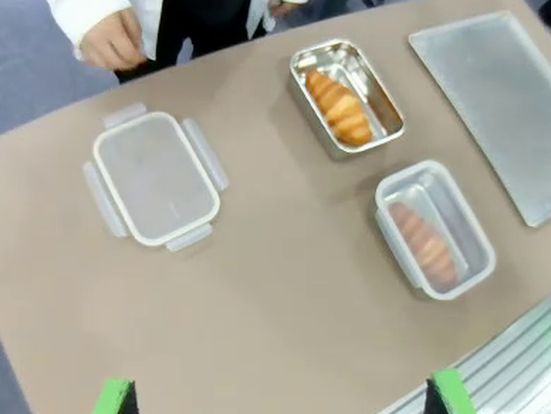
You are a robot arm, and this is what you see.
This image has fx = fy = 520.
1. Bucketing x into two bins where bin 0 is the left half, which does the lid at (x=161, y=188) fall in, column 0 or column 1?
column 0
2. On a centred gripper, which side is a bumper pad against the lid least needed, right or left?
right
